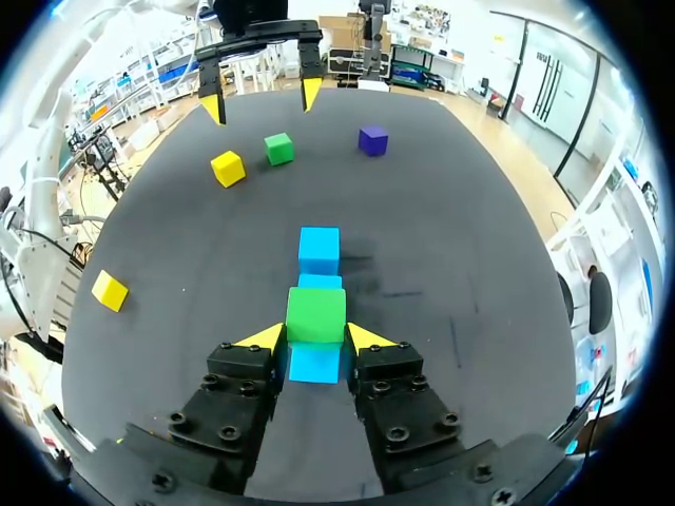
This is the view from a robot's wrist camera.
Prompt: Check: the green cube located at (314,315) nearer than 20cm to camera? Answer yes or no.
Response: yes

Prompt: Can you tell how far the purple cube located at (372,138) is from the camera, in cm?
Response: It's about 26.3cm away.

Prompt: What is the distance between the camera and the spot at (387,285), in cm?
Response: Close to 18.1cm.

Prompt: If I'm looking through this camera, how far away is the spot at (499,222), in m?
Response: Its depth is about 0.220m.

